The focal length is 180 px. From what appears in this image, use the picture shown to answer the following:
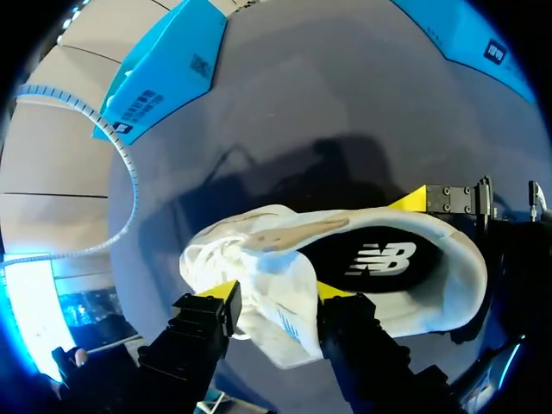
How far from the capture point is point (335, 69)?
0.575 feet

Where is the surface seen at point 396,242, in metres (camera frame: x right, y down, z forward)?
(0.092, 0.024, 0.114)

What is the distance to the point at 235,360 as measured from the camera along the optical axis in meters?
0.23

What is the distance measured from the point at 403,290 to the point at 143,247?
465mm

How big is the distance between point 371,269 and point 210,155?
0.808 feet

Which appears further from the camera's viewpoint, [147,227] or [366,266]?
[147,227]

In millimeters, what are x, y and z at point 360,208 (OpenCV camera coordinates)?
(87, -3, 171)

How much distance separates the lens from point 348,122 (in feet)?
0.57

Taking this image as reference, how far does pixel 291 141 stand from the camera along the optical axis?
0.20 metres

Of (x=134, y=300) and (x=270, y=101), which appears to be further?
(x=134, y=300)

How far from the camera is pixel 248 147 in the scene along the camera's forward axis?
0.22m

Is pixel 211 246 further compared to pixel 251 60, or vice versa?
pixel 251 60

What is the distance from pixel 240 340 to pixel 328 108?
1.130 feet

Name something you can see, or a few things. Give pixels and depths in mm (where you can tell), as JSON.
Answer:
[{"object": "dark insole", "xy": [379, 258], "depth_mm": 123}, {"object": "tongue", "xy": [275, 263]}]

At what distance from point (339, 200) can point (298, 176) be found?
0.05 meters

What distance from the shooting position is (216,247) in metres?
0.15

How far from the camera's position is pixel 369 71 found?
0.516ft

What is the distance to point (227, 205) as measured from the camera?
235mm
